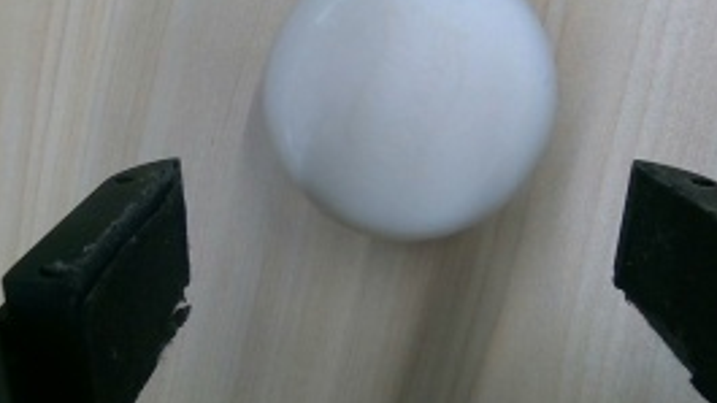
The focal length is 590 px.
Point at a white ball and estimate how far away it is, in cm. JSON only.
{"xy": [409, 93], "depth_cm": 12.3}
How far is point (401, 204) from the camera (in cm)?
12.3
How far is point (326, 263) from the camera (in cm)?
16.2
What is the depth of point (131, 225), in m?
0.076
